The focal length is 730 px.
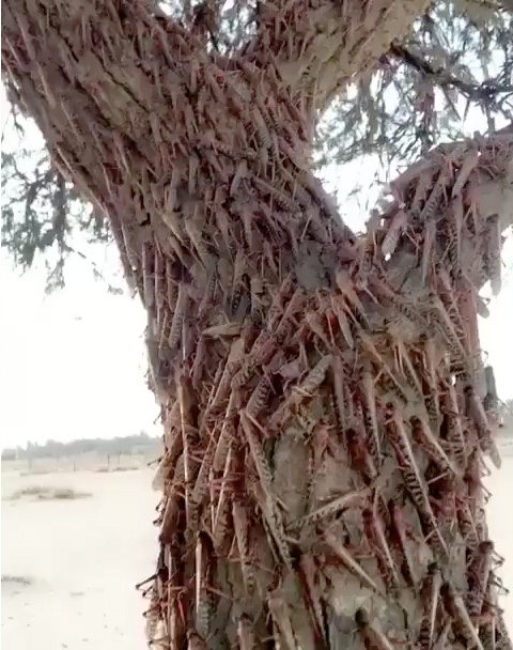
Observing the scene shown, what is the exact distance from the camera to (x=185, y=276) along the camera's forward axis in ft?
2.30

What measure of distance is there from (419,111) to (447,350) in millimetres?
570

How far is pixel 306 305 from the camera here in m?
0.64

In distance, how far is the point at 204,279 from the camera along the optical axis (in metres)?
0.69

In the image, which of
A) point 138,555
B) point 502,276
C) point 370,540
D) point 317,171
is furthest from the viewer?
point 138,555

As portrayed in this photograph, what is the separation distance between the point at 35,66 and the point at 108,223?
17 centimetres

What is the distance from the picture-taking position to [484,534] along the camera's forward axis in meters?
0.65

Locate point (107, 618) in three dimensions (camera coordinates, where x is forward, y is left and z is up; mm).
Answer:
(1101, 224, -441)

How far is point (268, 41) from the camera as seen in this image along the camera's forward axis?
0.77 meters

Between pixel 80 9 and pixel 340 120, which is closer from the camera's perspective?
pixel 80 9

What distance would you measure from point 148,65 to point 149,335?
0.85 feet

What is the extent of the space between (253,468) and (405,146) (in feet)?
2.23

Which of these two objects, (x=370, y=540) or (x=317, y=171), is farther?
(x=317, y=171)

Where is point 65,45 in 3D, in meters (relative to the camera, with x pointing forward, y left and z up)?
(0.68, 0.18, 0.26)

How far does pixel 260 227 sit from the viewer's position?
688 mm

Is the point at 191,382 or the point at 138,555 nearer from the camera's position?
the point at 191,382

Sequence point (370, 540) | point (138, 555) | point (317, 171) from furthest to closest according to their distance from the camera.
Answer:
point (138, 555) > point (317, 171) > point (370, 540)

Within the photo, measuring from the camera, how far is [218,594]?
602 millimetres

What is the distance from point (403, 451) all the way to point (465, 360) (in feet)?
0.35

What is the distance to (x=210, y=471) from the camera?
2.05 ft

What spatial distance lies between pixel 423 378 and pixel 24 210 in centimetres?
65

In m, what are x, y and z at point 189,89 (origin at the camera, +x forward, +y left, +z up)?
(0.71, 0.06, 0.23)

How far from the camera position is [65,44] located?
26.7 inches
